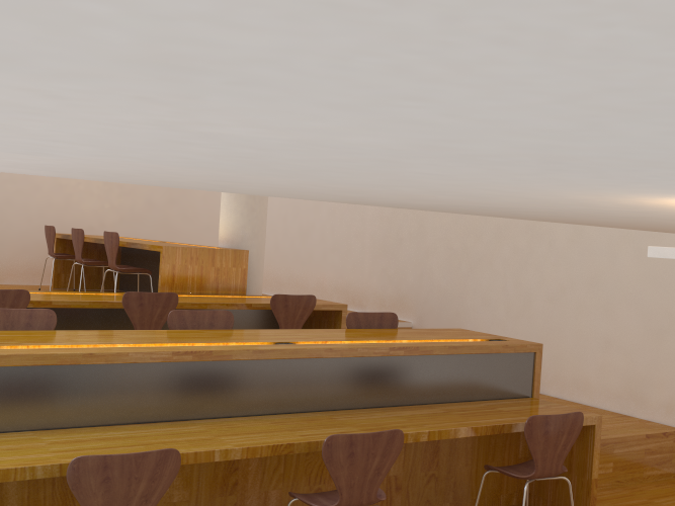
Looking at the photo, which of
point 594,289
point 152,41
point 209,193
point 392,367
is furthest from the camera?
point 209,193

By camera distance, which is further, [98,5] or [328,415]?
[328,415]

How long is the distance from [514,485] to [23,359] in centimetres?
281

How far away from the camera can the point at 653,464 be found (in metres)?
5.77

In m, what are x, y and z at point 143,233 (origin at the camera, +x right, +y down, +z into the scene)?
(-2.33, -0.24, 10.98)

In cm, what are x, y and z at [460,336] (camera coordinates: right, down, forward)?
(74, 50, 532)

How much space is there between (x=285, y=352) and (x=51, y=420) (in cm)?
109

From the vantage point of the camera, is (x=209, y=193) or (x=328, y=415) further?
(x=209, y=193)

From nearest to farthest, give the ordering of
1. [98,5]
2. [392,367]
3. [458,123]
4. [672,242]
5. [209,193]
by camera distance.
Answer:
[98,5] → [458,123] → [392,367] → [672,242] → [209,193]

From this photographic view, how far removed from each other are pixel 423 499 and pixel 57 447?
6.75 feet

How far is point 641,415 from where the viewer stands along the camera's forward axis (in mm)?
6269

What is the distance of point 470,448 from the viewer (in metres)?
4.88

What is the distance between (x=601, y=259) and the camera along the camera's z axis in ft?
21.8

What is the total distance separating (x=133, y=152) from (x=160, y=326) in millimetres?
5273

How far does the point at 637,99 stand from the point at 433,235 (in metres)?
7.97

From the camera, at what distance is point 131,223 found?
35.8 feet

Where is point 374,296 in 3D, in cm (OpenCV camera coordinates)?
(39, 44, 918)

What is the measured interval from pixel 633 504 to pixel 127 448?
10.4ft

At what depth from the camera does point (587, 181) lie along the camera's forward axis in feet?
3.32

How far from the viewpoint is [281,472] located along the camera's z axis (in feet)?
14.0

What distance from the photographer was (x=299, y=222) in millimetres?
10578

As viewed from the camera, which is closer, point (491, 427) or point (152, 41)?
point (152, 41)

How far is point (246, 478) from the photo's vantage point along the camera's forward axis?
417cm
